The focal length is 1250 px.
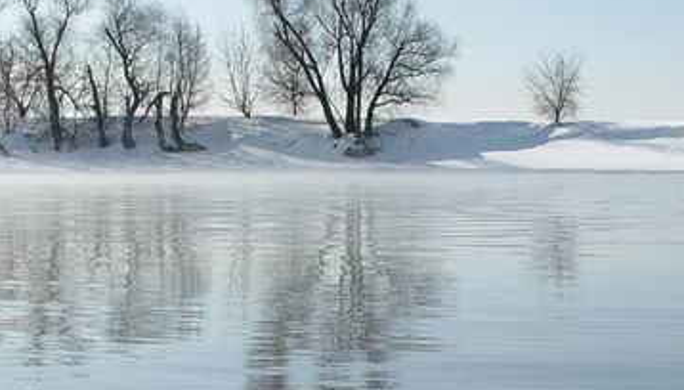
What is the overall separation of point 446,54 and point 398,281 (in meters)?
55.4

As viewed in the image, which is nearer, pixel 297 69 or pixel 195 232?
pixel 195 232

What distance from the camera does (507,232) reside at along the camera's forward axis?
1834cm

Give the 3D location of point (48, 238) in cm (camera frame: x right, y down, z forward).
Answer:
(-400, 59, 1738)

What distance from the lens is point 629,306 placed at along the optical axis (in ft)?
32.6

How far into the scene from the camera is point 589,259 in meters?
13.9

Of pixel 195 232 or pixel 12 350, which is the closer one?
pixel 12 350

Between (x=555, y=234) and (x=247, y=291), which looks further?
(x=555, y=234)

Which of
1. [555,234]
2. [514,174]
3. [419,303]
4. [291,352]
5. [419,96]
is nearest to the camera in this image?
[291,352]

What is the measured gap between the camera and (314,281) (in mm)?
11848

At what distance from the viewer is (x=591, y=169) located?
59.3 m

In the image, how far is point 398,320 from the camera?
9.25 metres

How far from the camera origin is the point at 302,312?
9.70m

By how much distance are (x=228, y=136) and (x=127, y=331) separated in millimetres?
60899

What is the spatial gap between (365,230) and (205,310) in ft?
30.4

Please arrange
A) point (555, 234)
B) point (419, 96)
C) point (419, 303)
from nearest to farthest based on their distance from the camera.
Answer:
1. point (419, 303)
2. point (555, 234)
3. point (419, 96)

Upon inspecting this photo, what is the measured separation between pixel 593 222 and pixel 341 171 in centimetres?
3753

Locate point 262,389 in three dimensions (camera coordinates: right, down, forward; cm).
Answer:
(-42, 103, 665)

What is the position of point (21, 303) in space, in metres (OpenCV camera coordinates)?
(-2.61, 0.88, 10.38)

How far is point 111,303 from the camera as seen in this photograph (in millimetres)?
10342

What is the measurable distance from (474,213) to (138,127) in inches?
1899

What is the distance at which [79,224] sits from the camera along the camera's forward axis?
797 inches

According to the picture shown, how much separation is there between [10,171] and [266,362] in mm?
53422
